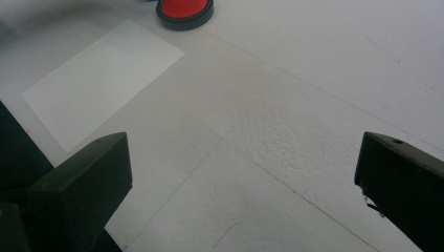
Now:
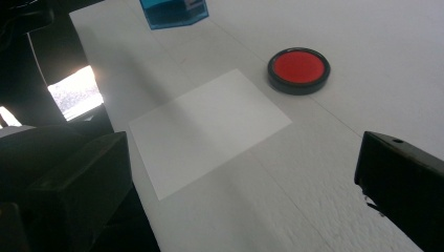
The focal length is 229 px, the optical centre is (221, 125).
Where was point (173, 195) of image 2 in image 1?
[80, 144]
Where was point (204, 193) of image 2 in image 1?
[110, 134]
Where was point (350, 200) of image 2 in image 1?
[238, 102]
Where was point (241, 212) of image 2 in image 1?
[146, 139]
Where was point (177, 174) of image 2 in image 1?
[81, 126]
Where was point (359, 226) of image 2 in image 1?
[247, 119]
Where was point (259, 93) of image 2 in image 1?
[152, 36]
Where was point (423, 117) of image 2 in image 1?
[292, 24]
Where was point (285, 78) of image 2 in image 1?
[172, 15]
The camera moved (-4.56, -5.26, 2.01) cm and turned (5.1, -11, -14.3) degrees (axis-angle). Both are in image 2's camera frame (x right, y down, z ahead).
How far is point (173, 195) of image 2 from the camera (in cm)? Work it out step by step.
In image 1: (80, 144)
Lens distortion: small
Without the rotation = (80, 144) rotated by (-5.1, 11, 14.3) degrees = (131, 135)
Disparity in y = 135 - 195 = -60 px
Pixels from centre = 135 - 125 = 10 px
Depth = (focal length * move down - pixels from centre * move ahead) / disparity = (229 * (-5.26) - 10 * 2.01) / (-60) = (-1204.54 - 20.1) / (-60) = -1224.64 / (-60) = 20.4 cm
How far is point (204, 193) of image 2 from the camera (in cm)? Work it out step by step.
In image 1: (110, 134)
Lens distortion: small
Without the rotation = (110, 134) rotated by (-5.1, 11, 14.3) degrees = (158, 132)
Disparity in y = 132 - 193 = -61 px
Pixels from centre = 132 - 125 = 7 px
Depth = (focal length * move down - pixels from centre * move ahead) / disparity = (229 * (-5.26) - 7 * 2.01) / (-61) = (-1204.54 - 14.07) / (-61) = -1218.61 / (-61) = 20.0 cm
